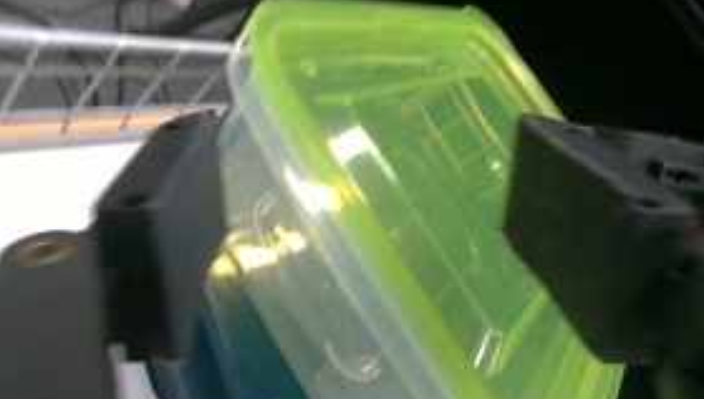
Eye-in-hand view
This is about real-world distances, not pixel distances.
### Distance between pixel (586, 215) and pixel (225, 392) please
Tell me briefly.
The distance separating pixel (586, 215) and pixel (225, 392) is roughly 8.8 cm.

### Depth estimate for pixel (225, 392), please. Tell me briefly.
The z-distance from the camera to pixel (225, 392) is 12.8 cm.

### Depth of pixel (177, 170) from the viewer? Tell me briefly.
The distance between the lens and pixel (177, 170) is 8.5 cm.

### What is the depth separation between pixel (616, 34) and pixel (147, 13), the farther of the two? Answer in a sentence.
Pixel (147, 13) is more remote from the camera than pixel (616, 34) by 35.0 cm.

### Tell me which of pixel (586, 215) and pixel (591, 97) is more distant from the lens. Answer in a sentence.
Between pixel (586, 215) and pixel (591, 97), the more distant from the lens is pixel (591, 97).

### So is pixel (624, 246) further from the camera than 5 cm, would you say?
yes

